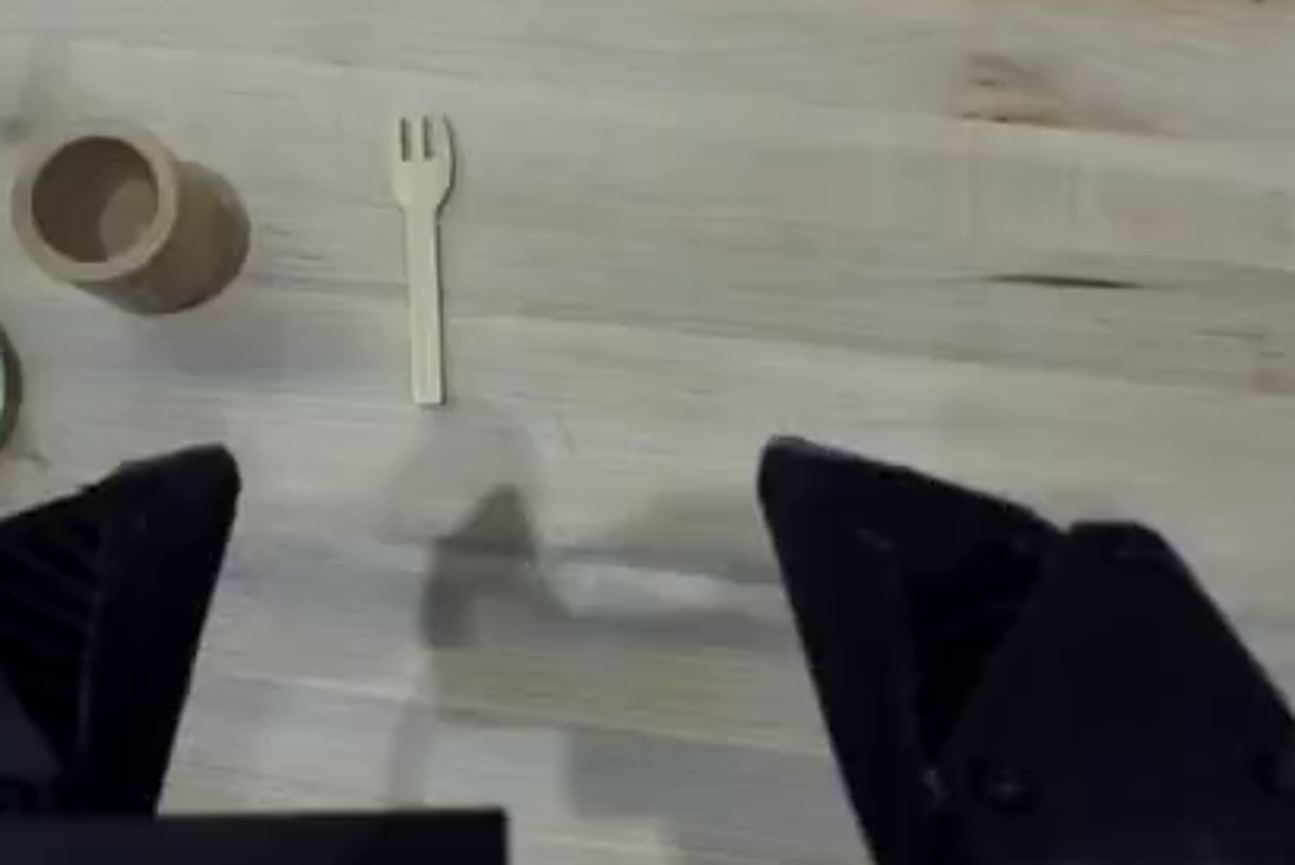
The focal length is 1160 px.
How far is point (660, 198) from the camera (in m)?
0.43
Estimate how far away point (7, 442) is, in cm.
44.0
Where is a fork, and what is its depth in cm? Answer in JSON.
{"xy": [422, 134], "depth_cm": 44.2}
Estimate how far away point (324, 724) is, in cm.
42.1
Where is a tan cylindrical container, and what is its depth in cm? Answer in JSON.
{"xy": [112, 191], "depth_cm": 42.9}
